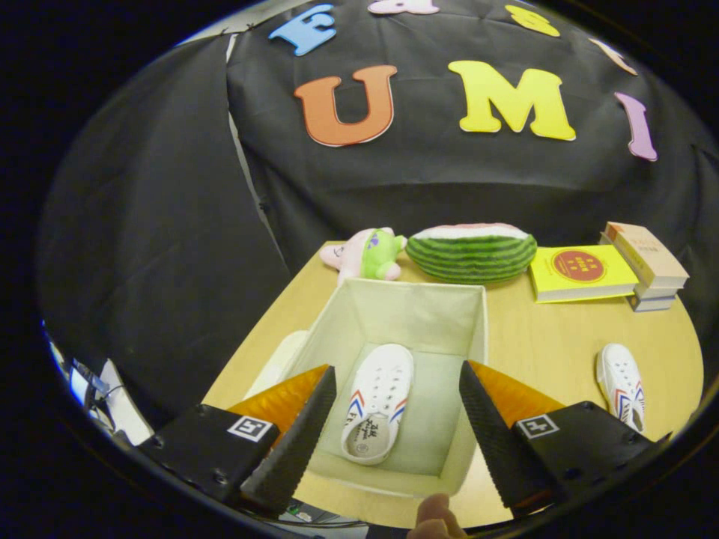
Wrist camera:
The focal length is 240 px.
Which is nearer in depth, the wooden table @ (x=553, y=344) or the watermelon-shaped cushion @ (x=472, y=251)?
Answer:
wooden table
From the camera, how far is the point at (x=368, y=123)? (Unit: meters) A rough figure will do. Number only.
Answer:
0.60
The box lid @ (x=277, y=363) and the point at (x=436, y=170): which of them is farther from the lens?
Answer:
point at (x=436, y=170)
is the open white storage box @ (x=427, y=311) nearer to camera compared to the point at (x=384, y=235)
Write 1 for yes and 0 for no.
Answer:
1
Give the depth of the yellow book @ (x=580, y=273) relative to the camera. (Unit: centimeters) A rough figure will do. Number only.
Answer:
37
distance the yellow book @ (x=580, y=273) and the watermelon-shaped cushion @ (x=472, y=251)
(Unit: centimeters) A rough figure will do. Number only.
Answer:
28
